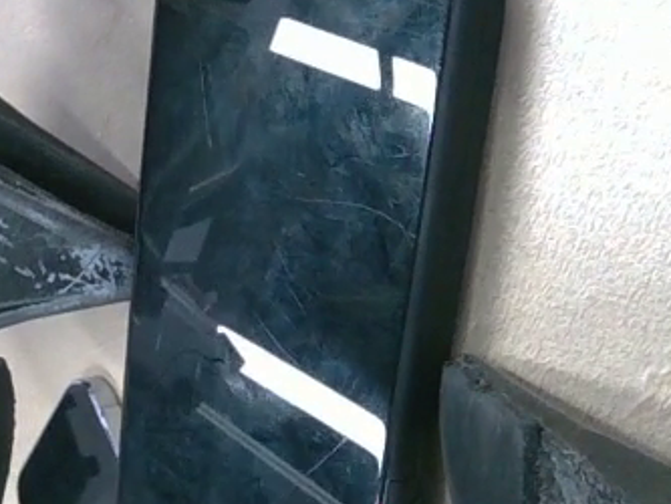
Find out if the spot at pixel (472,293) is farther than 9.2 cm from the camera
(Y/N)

Y

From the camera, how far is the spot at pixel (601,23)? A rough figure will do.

13 cm

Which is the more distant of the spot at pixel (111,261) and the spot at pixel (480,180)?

the spot at pixel (111,261)

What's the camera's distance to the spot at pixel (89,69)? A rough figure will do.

24 cm

